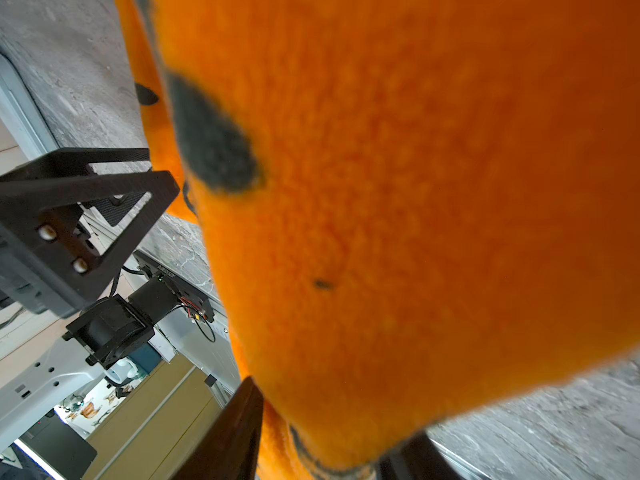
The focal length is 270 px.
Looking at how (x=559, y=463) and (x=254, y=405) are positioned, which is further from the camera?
(x=559, y=463)

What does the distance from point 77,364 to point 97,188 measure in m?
0.321

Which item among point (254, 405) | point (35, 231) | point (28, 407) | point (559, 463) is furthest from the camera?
point (28, 407)

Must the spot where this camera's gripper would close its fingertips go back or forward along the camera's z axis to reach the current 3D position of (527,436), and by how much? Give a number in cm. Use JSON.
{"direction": "forward", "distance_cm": 10.7}

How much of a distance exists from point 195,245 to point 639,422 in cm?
39.3

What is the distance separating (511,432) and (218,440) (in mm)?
247

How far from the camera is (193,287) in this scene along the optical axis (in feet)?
1.433

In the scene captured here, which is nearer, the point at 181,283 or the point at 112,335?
the point at 112,335

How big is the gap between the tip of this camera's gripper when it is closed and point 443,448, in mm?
280

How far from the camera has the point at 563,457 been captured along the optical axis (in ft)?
0.638

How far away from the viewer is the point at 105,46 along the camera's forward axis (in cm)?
21.3

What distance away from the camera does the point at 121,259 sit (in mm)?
146

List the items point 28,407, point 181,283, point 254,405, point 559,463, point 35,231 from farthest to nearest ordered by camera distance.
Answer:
point 181,283 → point 28,407 → point 559,463 → point 35,231 → point 254,405

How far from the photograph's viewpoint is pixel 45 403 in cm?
32.7

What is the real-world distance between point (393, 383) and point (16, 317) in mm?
767

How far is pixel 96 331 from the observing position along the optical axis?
0.365m

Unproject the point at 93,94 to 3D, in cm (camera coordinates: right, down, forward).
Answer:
(-22.3, -13.4, 26.4)

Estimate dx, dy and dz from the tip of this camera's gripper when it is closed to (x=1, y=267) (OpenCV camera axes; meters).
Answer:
(-0.151, -0.038, 0.031)

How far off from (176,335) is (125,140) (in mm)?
628

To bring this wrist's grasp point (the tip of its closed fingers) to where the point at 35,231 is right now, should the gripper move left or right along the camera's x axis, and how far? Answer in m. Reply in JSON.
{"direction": "left", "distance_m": 0.130}

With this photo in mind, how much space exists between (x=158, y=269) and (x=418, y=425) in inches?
19.70

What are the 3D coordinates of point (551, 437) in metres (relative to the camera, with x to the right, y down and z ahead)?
(0.163, 0.130, 0.190)

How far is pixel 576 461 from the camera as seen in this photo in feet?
0.623

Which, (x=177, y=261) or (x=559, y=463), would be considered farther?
(x=177, y=261)

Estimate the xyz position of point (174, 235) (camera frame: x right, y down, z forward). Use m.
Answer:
(-0.194, -0.006, 0.360)

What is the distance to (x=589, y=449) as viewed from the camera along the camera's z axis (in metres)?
0.177

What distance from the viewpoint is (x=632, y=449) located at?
0.159m
